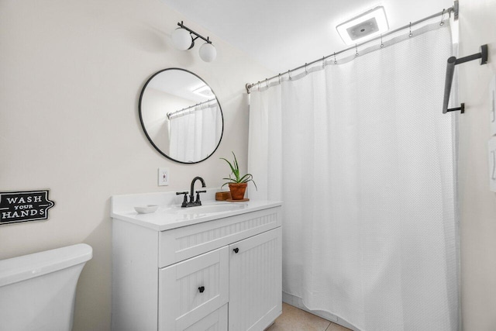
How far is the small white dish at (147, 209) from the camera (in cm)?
119.5
